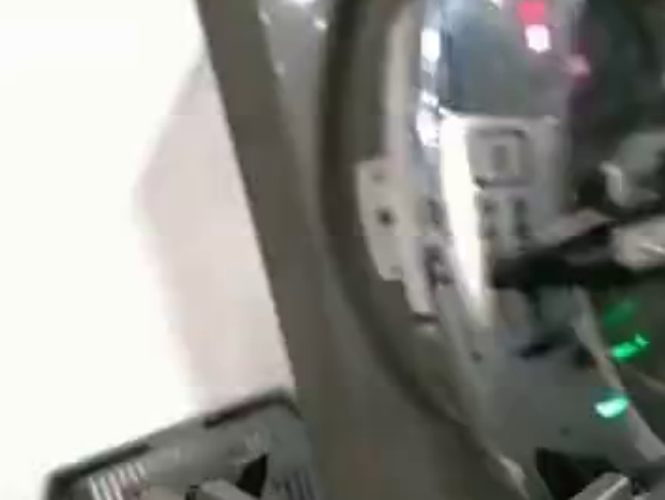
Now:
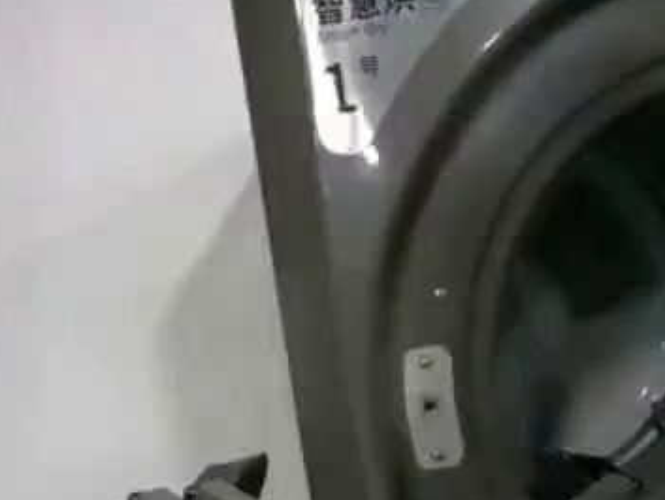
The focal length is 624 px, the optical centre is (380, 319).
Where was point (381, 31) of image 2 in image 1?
out of view
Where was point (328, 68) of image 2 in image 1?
out of view
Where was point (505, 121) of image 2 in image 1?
out of view
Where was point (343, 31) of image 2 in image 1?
out of view
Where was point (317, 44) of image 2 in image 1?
out of view
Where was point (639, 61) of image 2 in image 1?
out of view
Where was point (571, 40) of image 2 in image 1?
out of view
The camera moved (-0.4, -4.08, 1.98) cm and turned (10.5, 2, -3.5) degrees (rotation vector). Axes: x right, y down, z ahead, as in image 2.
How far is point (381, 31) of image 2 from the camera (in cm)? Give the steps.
In image 1: out of view, so can't triangulate
Depth by eye: about 49.0 cm
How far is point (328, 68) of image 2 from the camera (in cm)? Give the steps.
In image 1: out of view, so can't triangulate
Depth by eye: about 50.0 cm
